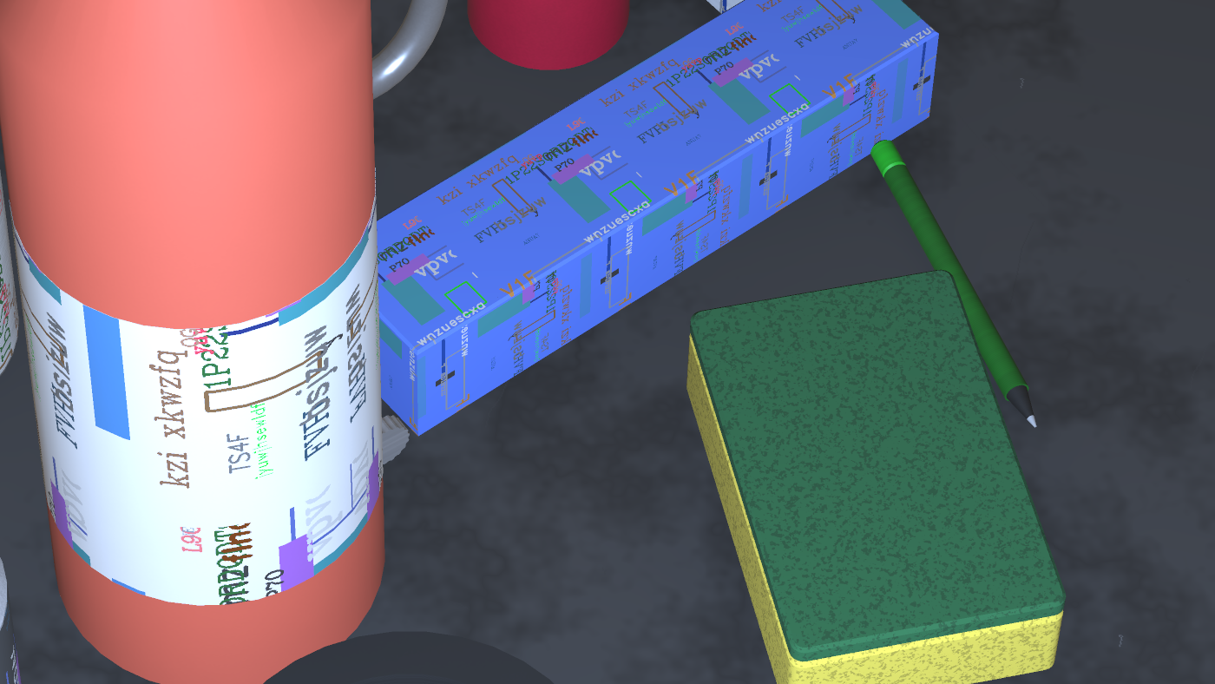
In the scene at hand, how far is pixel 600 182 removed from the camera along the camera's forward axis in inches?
51.02

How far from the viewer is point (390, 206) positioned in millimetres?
1338

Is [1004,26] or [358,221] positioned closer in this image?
[358,221]

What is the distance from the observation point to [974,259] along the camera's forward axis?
4.367ft

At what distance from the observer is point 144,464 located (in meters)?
1.16

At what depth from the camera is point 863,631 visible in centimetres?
121.4

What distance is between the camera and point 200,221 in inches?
42.64

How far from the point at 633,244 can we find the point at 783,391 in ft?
0.22

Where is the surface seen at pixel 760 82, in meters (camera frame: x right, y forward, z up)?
(0.043, 1.319, 0.072)

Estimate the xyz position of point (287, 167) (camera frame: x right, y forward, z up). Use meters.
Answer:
(-0.073, 1.080, 0.040)

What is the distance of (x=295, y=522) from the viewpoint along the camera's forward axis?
3.899 feet

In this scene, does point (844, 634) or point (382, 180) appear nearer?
point (844, 634)

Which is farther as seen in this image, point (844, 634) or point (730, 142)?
point (730, 142)

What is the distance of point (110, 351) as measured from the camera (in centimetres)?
112.8

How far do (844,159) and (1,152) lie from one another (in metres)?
0.24

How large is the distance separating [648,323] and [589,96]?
0.213ft

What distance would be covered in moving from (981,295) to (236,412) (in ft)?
0.87
